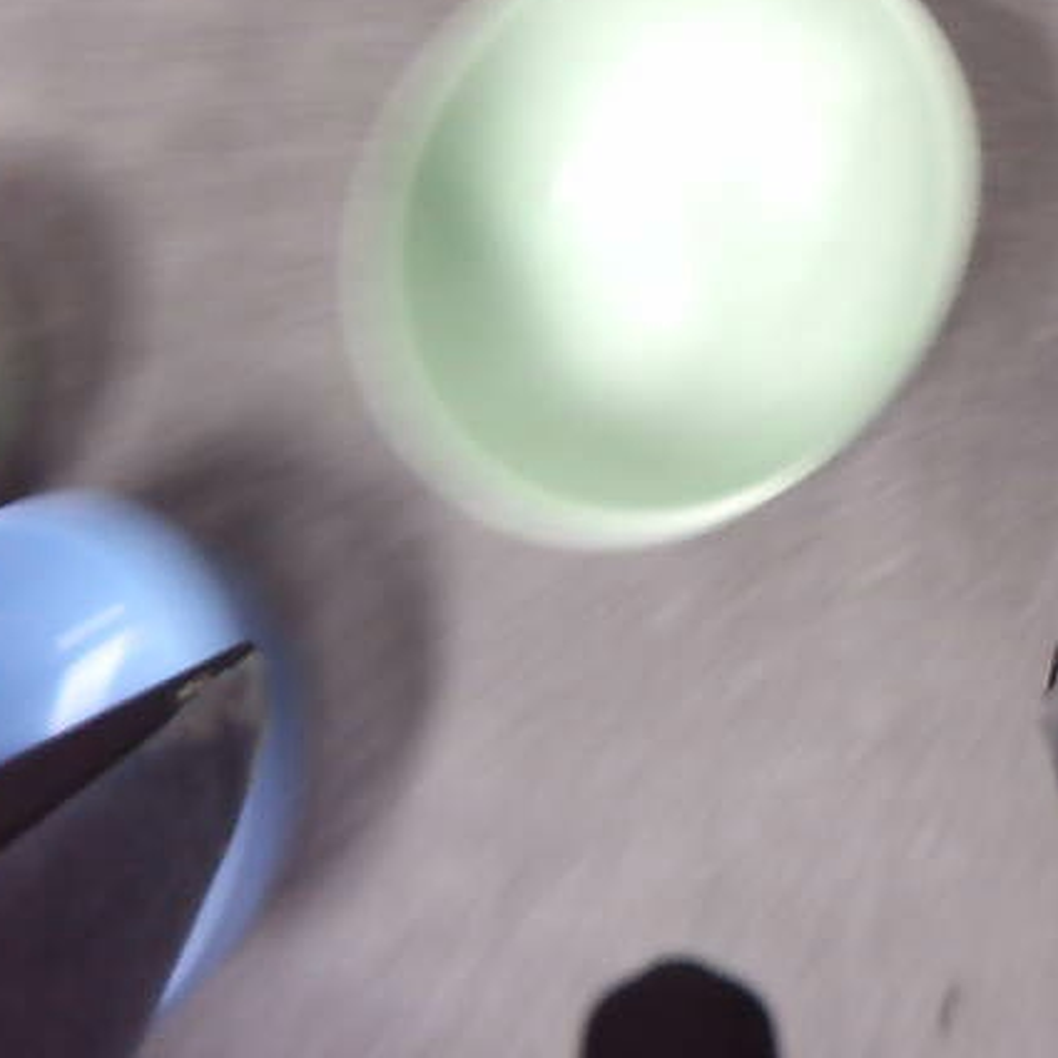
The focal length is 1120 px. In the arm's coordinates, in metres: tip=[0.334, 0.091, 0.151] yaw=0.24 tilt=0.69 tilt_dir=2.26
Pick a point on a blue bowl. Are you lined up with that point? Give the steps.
Blue bowl: pixel (48, 713)
Where the gripper would land if lowered straight down: (860, 703)
Offset right in the image ≈ -0.233 m
Offset up in the image ≈ -0.003 m
Image right, in the arm's axes = (cos(yaw), sin(yaw)) = (cos(0.24), sin(0.24)) = (0.971, 0.238)
Image up, in the arm's axes = (-sin(yaw), cos(yaw)) = (-0.238, 0.971)
Move = offset right × image right + offset up × image up = -0.233 × (0.971, 0.238) + (-0.003) × (-0.238, 0.971) = (-0.226, -0.058) m
New position = tip + move = (0.334, 0.091) + (-0.226, -0.058) = (0.108, 0.033) m
Length of the move = √((-0.226)² + (-0.058)²) = 0.233 m
Lined up (within 0.02 m)? 0.233 ≥ 0.02, so no
